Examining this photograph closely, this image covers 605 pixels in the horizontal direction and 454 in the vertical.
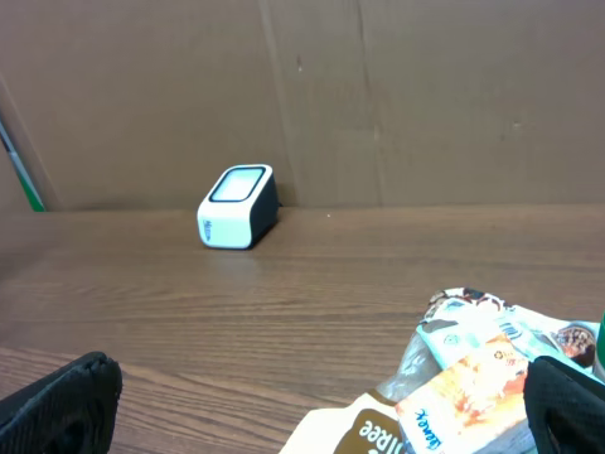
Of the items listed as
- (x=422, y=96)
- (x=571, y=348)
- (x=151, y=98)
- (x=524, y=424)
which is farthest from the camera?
(x=151, y=98)

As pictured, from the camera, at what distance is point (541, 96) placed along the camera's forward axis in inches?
19.49

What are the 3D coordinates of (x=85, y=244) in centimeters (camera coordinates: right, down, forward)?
(-37.7, 3.0, 73.7)

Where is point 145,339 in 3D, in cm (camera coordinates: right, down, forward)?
(-16.5, 11.9, 44.4)

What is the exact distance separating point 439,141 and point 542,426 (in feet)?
1.742

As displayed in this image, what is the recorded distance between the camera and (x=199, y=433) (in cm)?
32.0

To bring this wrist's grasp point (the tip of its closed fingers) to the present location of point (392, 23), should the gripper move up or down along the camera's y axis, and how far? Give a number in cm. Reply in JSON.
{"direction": "up", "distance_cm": 30.2}

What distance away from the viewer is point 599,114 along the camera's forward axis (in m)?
0.479

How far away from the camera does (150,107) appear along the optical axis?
29.53 inches

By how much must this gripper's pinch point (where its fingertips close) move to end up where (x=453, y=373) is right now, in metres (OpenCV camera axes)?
(0.081, 0.051, 0.137)

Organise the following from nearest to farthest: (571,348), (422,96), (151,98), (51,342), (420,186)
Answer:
(571,348), (51,342), (422,96), (420,186), (151,98)

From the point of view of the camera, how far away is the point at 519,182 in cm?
55.0

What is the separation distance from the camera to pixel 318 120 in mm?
628

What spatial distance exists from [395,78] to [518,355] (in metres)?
0.432

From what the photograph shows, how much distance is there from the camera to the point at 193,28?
2.115 ft

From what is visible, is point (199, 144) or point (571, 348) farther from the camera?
point (199, 144)

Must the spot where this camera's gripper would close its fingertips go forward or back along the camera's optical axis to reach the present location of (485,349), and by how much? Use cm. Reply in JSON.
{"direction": "forward", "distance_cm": 14.1}

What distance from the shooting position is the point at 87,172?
89.7 centimetres

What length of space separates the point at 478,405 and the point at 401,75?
0.458 metres

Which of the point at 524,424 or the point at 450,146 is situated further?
the point at 450,146

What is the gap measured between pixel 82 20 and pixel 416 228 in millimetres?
667

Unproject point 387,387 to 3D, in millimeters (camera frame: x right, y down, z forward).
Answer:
(58, 109, 274)

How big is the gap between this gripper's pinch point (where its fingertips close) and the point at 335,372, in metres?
0.269

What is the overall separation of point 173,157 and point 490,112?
21.75 inches

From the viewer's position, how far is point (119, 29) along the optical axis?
2.307 feet

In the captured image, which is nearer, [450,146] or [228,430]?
[228,430]

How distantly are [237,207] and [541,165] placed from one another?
420 mm
